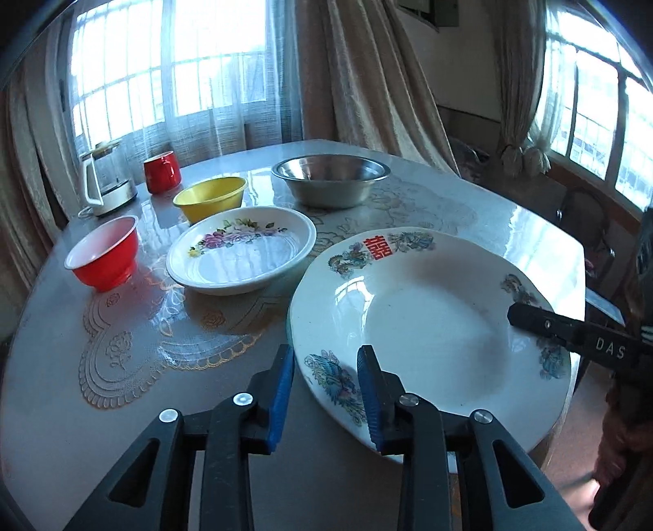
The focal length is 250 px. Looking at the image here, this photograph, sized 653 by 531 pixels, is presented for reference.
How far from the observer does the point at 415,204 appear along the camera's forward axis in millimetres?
375

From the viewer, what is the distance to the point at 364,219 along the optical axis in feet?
1.064

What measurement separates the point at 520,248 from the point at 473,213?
107mm

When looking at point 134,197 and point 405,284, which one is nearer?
point 405,284

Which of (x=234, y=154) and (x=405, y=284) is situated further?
(x=234, y=154)

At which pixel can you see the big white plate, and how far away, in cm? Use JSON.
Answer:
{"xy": [429, 323], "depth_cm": 17.7}

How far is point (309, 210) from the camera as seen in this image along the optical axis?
34.7 cm

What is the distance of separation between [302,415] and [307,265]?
0.149m

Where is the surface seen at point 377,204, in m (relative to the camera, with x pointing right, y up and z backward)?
(0.083, 0.124, -0.367)

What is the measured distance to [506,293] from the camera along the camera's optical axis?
0.558 feet

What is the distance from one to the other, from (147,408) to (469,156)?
2.403 meters

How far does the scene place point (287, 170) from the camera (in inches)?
14.26

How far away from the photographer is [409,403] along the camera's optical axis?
74 millimetres

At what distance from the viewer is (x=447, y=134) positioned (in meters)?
1.869

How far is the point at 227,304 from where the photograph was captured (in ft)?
0.672

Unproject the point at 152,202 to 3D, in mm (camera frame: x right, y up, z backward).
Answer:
(-373, 178, -431)

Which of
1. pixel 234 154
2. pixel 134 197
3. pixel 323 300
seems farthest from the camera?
pixel 234 154

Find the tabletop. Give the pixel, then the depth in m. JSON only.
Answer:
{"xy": [135, 327], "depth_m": 0.182}

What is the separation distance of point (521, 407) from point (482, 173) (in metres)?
2.291
